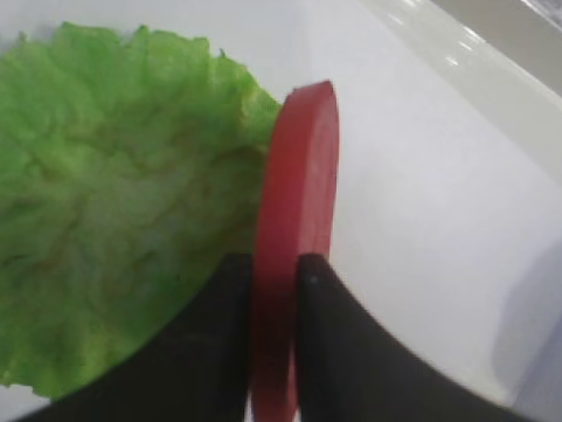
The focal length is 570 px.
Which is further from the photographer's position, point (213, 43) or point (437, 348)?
point (437, 348)

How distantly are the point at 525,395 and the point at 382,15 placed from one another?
161 millimetres

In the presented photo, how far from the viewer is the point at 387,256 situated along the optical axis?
0.710 feet

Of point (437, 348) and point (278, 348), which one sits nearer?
point (278, 348)

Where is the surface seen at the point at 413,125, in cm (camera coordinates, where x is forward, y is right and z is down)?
(21.0, 4.9, -3.2)

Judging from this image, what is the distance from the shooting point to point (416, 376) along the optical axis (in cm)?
7.3

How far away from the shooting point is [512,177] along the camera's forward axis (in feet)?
0.731

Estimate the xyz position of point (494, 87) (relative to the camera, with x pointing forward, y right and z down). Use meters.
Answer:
(0.216, 0.081, -0.047)

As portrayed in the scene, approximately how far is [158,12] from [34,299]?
0.097m

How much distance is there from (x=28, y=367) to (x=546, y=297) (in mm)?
192

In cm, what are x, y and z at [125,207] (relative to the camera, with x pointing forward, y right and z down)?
(17.0, -4.6, -0.1)

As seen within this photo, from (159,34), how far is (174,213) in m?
0.053

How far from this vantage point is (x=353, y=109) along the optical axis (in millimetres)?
204

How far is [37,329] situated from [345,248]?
0.106 m

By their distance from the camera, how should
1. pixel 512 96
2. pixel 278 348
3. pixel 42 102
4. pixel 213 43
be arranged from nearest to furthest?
pixel 278 348, pixel 42 102, pixel 213 43, pixel 512 96

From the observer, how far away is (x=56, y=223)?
0.548 ft

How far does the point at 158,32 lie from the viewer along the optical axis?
163mm

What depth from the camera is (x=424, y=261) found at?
0.220 m

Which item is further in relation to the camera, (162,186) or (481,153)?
(481,153)

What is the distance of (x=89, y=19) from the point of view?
0.586ft

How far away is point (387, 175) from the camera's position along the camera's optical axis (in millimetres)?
211

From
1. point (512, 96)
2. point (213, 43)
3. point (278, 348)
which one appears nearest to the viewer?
point (278, 348)

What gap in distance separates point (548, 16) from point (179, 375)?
0.579ft
